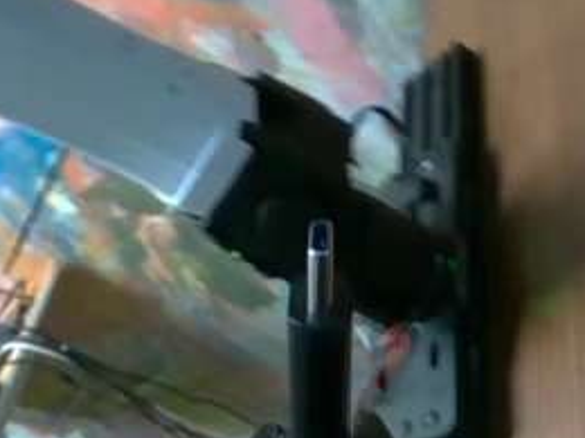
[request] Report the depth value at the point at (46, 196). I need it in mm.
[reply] approx. 1408 millimetres
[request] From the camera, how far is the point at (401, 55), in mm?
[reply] approx. 1008 millimetres
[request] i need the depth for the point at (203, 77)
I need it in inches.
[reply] approx. 13.1 inches
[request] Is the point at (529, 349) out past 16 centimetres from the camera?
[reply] yep
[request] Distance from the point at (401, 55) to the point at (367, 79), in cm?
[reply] approx. 6.6 centimetres
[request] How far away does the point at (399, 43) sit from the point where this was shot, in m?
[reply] approx. 0.991 metres
